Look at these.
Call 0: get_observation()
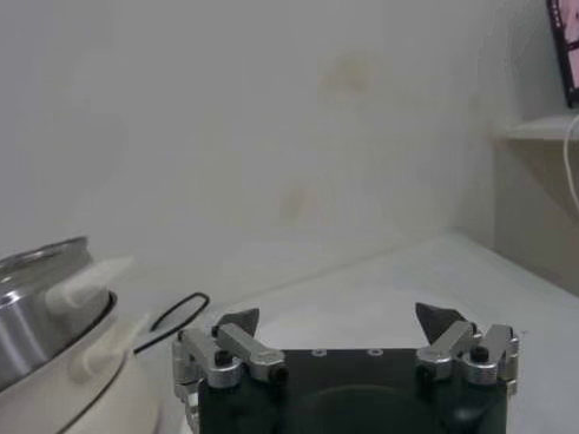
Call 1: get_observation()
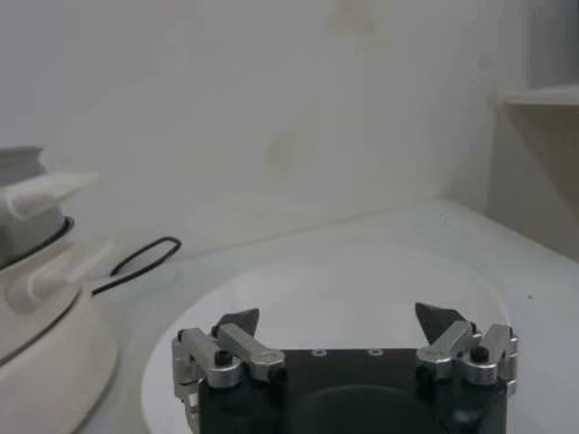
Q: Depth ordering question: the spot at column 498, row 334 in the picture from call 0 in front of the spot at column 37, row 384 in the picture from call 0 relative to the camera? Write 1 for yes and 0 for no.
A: 1
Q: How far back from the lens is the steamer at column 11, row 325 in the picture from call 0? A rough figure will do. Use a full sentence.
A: The steamer at column 11, row 325 in the picture from call 0 is at a depth of 31 centimeters.
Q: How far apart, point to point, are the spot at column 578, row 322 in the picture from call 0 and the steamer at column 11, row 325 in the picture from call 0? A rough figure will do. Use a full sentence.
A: The segment joining the spot at column 578, row 322 in the picture from call 0 and the steamer at column 11, row 325 in the picture from call 0 has a length of 51 centimeters.
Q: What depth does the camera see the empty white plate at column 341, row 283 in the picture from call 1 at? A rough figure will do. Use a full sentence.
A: Seen from the camera, the empty white plate at column 341, row 283 in the picture from call 1 lies at a depth of 45 centimeters.
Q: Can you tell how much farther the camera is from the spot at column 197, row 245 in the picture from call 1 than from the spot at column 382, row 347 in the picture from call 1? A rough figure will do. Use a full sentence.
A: The depth of the spot at column 197, row 245 in the picture from call 1 minus the depth of the spot at column 382, row 347 in the picture from call 1 comes out to 33 centimeters.
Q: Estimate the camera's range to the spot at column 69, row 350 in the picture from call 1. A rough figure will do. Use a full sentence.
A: By my estimate, the spot at column 69, row 350 in the picture from call 1 is 33 centimeters from the camera.
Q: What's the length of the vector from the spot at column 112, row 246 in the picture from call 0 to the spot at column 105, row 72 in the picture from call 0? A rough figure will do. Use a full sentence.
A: Measured in 3D, the distance from the spot at column 112, row 246 in the picture from call 0 to the spot at column 105, row 72 in the picture from call 0 is 28 centimeters.
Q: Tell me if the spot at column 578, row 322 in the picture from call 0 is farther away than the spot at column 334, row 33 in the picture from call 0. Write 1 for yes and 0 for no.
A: 0
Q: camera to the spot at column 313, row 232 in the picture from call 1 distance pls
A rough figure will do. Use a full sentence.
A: The spot at column 313, row 232 in the picture from call 1 lies at roughly 64 centimeters from the camera.
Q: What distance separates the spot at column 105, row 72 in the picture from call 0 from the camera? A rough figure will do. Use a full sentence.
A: The spot at column 105, row 72 in the picture from call 0 appears at a camera distance of 64 centimeters.
